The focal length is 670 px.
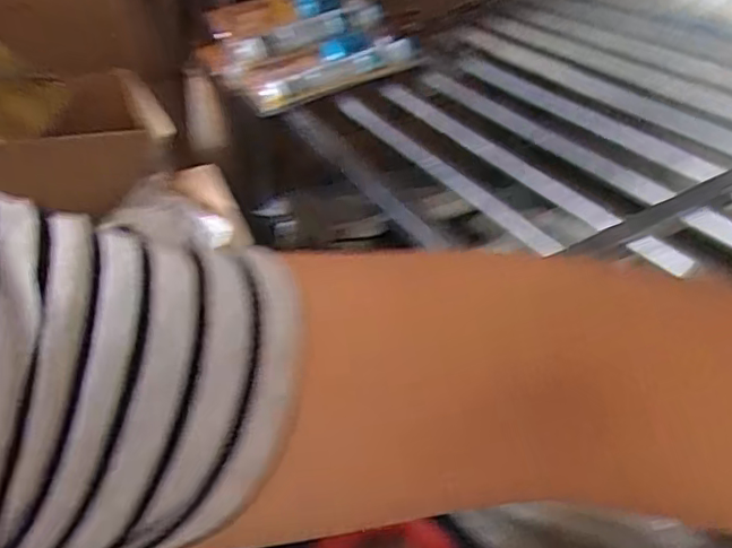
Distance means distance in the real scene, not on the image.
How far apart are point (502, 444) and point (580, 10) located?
103.0 cm

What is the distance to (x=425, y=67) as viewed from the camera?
38.27 inches

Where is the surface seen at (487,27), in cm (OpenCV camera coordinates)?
(20.3, -41.2, 111.4)

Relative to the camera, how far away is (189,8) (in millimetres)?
997

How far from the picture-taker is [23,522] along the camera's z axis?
0.16m

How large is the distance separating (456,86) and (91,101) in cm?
49.5

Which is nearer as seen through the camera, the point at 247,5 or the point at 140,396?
the point at 140,396

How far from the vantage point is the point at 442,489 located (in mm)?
208

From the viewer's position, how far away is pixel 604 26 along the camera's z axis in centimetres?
105.5

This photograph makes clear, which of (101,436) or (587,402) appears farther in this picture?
(587,402)

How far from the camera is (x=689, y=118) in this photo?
849 millimetres

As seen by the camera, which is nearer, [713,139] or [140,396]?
[140,396]

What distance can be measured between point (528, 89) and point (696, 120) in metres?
0.22

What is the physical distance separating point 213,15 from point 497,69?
0.42 meters

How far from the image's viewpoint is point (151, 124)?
0.89m

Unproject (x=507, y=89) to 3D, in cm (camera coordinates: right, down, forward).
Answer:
(19.8, -25.8, 93.1)

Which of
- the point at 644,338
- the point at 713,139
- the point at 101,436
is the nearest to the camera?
the point at 101,436

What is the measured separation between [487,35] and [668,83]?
0.977ft

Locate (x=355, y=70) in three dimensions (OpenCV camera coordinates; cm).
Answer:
(-1.3, -28.4, 93.8)

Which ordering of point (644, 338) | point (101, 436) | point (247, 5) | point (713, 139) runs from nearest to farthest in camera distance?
point (101, 436), point (644, 338), point (713, 139), point (247, 5)

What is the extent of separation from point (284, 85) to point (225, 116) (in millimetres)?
147

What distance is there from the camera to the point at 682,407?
19.7 centimetres

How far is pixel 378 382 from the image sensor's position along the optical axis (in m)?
0.20
